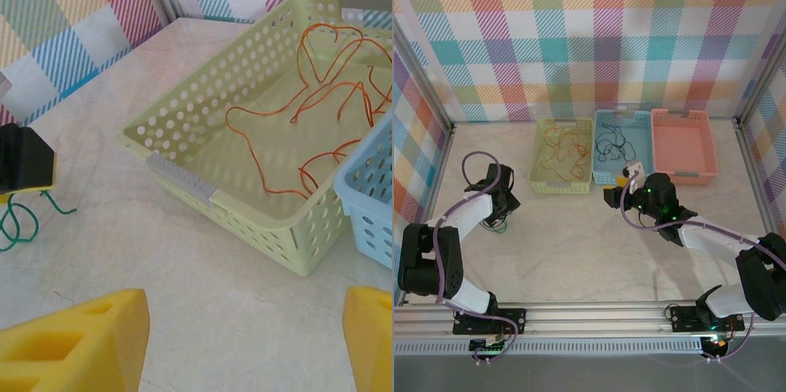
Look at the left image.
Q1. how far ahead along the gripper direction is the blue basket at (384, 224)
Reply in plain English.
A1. The fingertips would come level with the blue basket at (384, 224) after a forward move of 10.3 centimetres.

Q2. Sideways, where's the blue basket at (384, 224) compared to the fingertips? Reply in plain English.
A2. The lateral shift required before the jaws line up with the blue basket at (384, 224) is 7.9 centimetres to the right.

